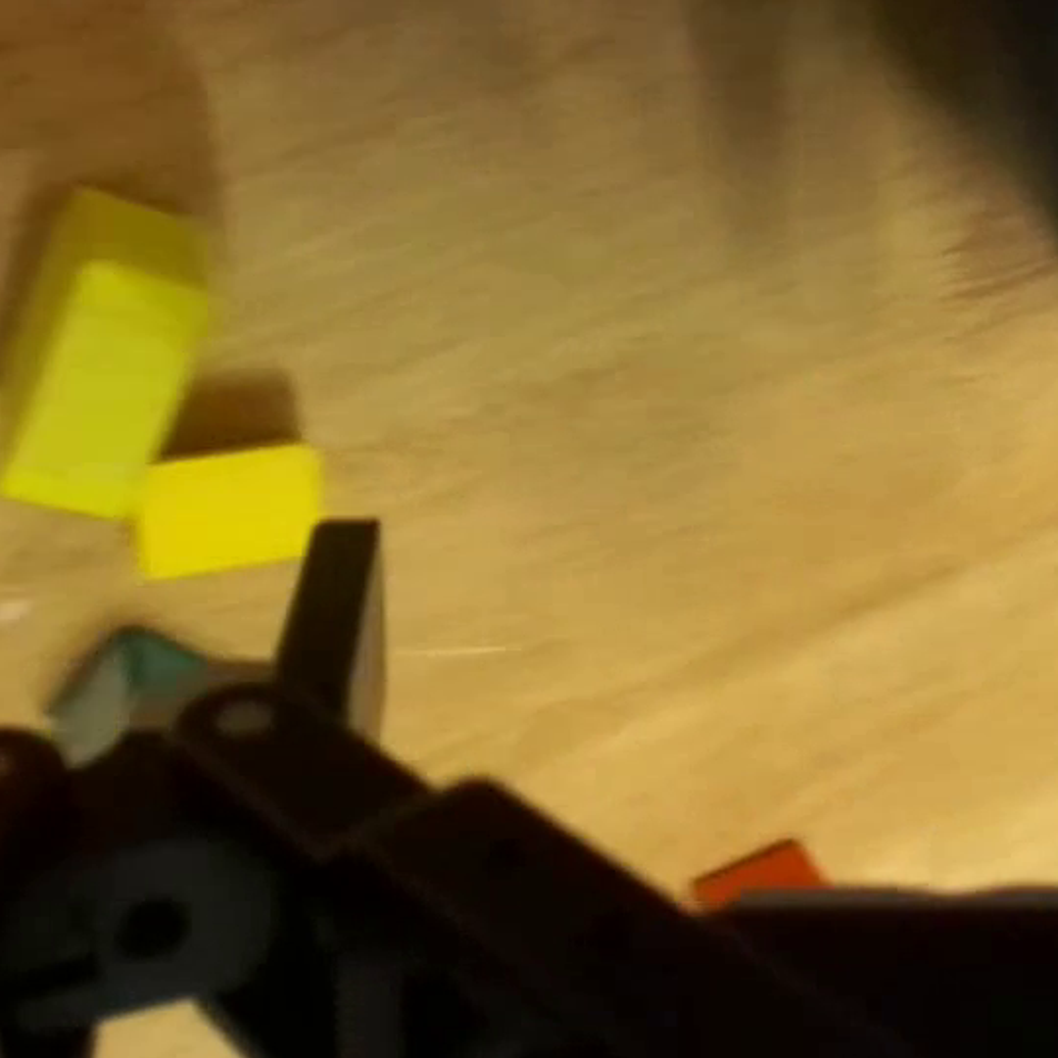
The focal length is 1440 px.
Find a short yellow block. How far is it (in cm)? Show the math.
Pixel: (230, 510)
Opposite edges: (133, 524), (319, 498)
Span in pixels = sqrt((319 - 133)**2 + (524 - 498)**2) = 188 px
Real span ~ 2.9 cm
Distance = focal length * real span / span in pixels = 1440 * 2.9 / 188 = 22.2 cm
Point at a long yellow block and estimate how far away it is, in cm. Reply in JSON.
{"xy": [98, 359], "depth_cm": 19.8}
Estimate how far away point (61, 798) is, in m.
0.10
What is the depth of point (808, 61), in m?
0.23
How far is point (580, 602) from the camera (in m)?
0.28
